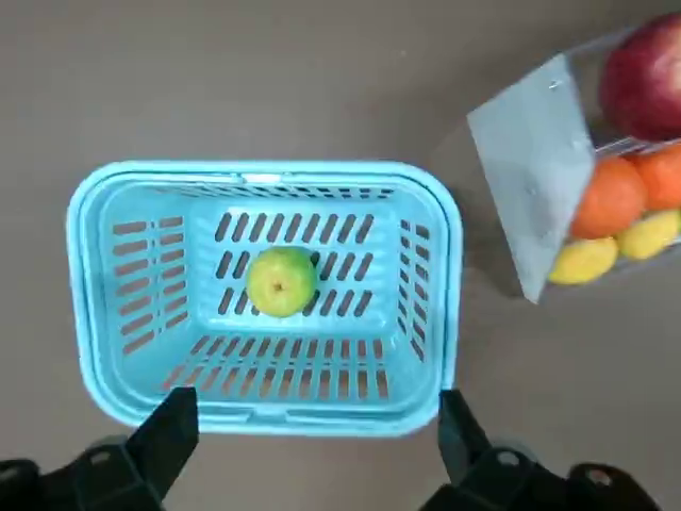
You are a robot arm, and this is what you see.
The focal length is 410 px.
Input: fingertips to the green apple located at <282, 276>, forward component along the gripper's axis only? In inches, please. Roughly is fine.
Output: It's 12 in.
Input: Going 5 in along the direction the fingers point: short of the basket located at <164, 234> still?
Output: Yes.
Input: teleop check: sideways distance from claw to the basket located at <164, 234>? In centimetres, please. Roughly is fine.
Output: Estimate: 19 cm left.
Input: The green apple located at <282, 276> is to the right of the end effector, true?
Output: No.
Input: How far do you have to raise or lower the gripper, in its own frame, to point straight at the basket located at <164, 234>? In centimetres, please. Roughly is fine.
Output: It's 4 cm up in the gripper's frame.
